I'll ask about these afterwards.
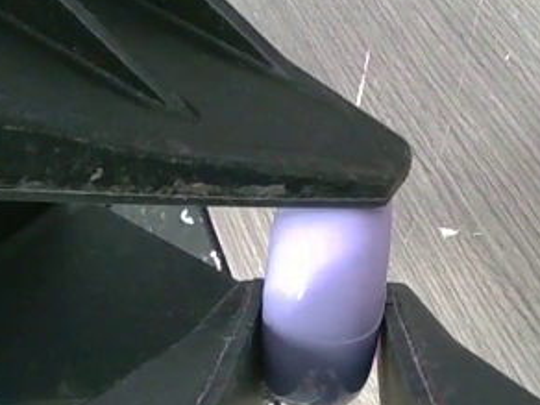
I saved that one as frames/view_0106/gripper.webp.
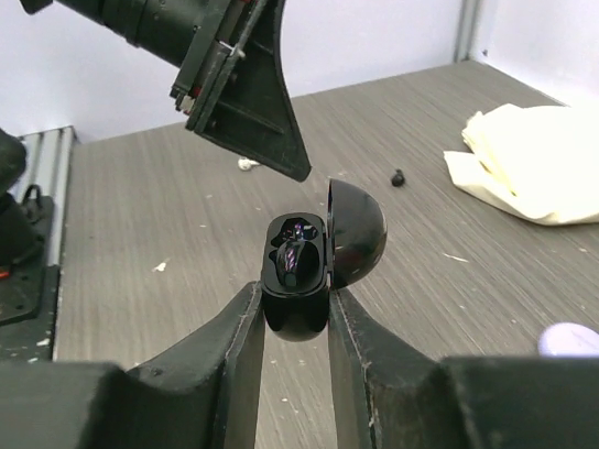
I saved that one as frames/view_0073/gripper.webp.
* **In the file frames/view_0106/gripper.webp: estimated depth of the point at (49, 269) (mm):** 161
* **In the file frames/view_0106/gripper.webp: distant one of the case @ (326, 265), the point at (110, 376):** point at (110, 376)
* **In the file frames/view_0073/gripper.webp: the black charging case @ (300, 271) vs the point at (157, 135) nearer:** black charging case @ (300, 271)
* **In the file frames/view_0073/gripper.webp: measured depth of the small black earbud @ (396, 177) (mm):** 512
